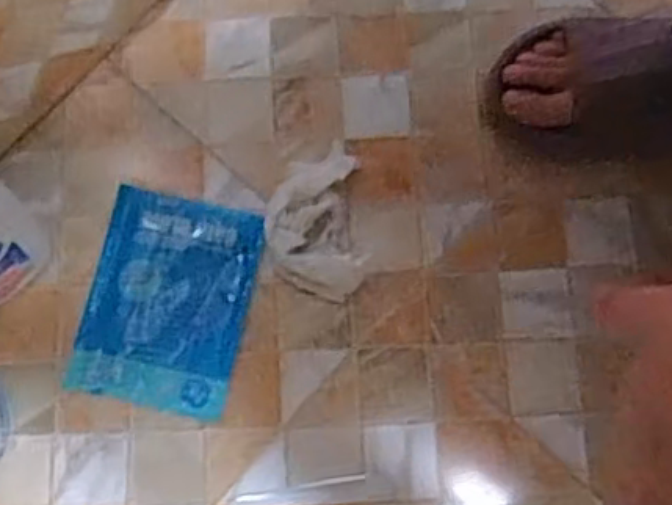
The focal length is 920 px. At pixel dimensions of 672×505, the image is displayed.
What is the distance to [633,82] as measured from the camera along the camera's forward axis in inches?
25.85

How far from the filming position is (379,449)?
2.110 ft

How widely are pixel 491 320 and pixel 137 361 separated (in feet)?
0.841

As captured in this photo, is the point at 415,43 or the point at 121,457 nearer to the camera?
the point at 121,457

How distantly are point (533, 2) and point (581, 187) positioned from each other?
0.157 metres

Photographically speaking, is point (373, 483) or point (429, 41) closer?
point (373, 483)

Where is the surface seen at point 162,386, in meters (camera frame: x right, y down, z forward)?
(-0.122, 0.094, 0.643)

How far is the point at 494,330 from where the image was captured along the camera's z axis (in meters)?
0.671

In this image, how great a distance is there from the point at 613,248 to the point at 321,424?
0.251 meters

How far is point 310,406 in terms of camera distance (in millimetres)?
648

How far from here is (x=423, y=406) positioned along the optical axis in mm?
652

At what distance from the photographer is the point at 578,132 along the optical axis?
66.8 cm

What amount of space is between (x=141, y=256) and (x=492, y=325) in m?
0.260

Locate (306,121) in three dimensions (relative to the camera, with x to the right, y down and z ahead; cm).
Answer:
(-2.3, -10.0, 69.5)

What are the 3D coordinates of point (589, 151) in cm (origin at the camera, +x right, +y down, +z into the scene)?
(18.6, -7.4, 67.3)

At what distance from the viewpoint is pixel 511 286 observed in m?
0.678

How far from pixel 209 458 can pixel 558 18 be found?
0.425 m

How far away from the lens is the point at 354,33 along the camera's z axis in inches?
28.07

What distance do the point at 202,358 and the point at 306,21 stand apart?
27.4 centimetres

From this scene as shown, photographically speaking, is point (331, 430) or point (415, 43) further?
point (415, 43)

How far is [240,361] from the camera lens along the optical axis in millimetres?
649
